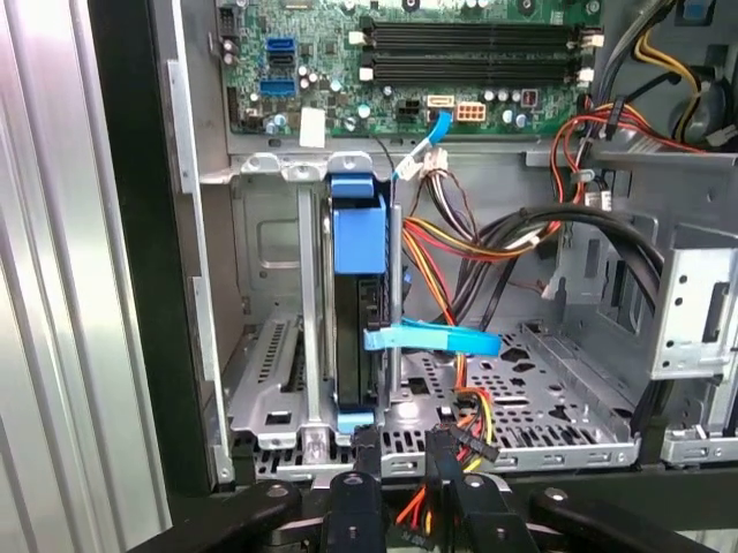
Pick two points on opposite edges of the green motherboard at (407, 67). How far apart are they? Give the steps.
Physical size ≈ 23.2 cm
Endpoints: (223, 67), (589, 67)
Apparent size = 589 - 223 = 366 px
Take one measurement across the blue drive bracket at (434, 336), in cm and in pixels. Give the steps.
Physical size ≈ 6.0 cm
Endpoints: (364, 334), (499, 339)
Apparent size = √((499 - 364)² + (339 - 334)²) = 135 px
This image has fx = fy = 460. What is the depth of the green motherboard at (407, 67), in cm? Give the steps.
Distance = focal length × physical size / apparent size = 460 × 23.2 / 366 = 29.2 cm
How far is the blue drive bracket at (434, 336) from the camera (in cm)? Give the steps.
Distance = focal length × physical size / apparent size = 460 × 6.0 / 135 = 20.4 cm
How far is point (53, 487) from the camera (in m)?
0.388
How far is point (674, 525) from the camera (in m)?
0.217
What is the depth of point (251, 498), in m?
0.100
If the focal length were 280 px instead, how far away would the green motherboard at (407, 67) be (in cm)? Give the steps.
Distance = focal length × physical size / apparent size = 280 × 23.2 / 366 = 17.7 cm
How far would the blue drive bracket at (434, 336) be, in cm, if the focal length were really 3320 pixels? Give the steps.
Distance = focal length × physical size / apparent size = 3320 × 6.0 / 135 = 147.6 cm
